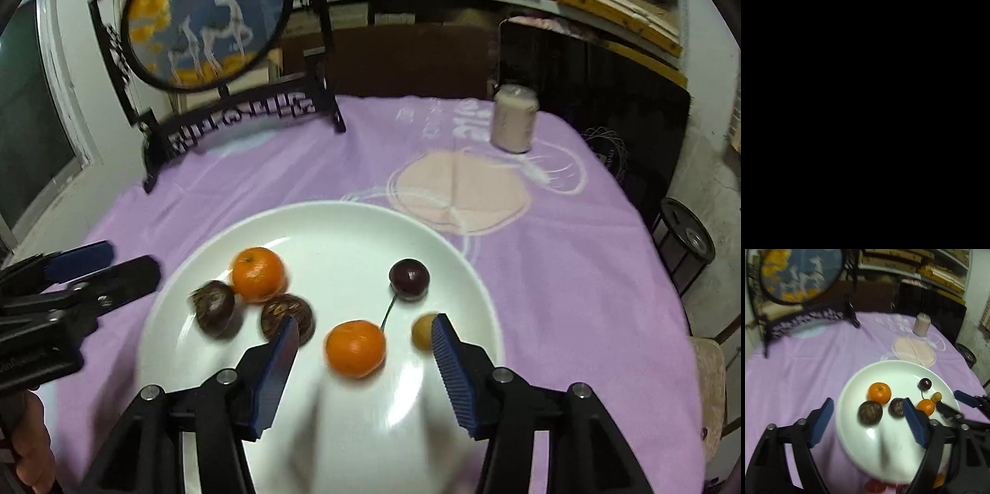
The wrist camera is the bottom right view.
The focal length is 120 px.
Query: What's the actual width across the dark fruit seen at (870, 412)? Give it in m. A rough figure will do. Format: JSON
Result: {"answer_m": 0.04}
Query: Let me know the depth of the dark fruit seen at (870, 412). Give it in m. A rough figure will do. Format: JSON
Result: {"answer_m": 0.18}
